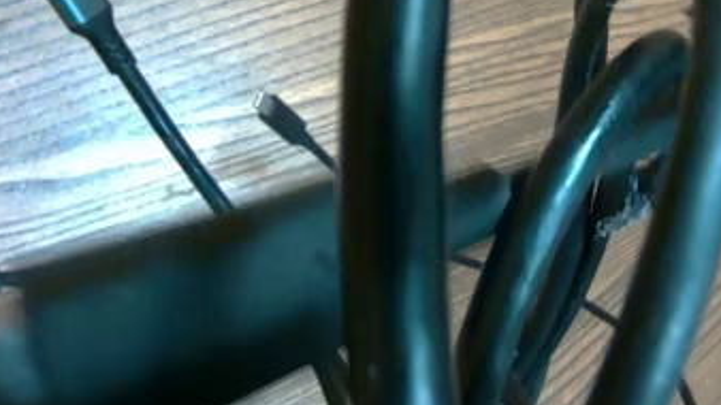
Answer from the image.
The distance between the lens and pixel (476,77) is 0.391 m.
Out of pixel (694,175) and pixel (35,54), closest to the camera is pixel (694,175).
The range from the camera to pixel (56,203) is 0.306 m.
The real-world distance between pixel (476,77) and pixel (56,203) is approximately 0.219 m.
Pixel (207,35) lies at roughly 0.339 m from the camera.
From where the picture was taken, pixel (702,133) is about 0.057 m away.
